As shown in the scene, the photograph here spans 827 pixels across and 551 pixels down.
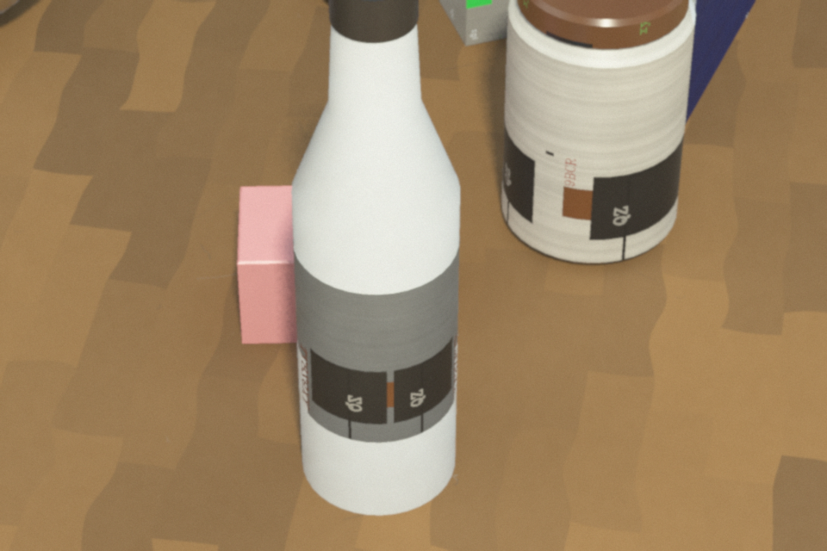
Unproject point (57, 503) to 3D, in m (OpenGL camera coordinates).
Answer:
(-0.137, -0.088, -0.955)

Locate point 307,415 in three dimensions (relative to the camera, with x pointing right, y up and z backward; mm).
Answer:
(-40, -53, -937)

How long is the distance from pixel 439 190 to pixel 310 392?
0.107 meters

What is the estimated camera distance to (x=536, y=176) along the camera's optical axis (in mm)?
1030

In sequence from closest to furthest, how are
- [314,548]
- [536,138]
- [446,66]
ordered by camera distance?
[314,548] < [536,138] < [446,66]

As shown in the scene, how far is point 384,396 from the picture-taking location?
0.907 meters

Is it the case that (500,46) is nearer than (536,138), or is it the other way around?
(536,138)

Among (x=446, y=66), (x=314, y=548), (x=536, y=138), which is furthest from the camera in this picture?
(x=446, y=66)

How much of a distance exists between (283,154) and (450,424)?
0.702 ft

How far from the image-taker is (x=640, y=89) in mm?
991

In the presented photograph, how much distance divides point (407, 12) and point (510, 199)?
251 millimetres

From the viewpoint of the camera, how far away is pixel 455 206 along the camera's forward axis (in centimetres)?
87.2

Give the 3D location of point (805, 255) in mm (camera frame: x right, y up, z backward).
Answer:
(168, 9, -1062)

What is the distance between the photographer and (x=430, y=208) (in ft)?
2.824

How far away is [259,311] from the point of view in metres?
1.008

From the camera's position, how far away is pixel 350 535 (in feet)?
3.092

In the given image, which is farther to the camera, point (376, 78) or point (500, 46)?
point (500, 46)

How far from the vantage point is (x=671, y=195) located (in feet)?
3.441

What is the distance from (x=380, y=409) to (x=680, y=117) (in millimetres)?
201

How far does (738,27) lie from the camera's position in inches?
46.36

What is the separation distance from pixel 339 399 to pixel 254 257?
0.102m

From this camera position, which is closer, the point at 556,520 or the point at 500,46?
the point at 556,520

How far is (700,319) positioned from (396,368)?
0.184 metres
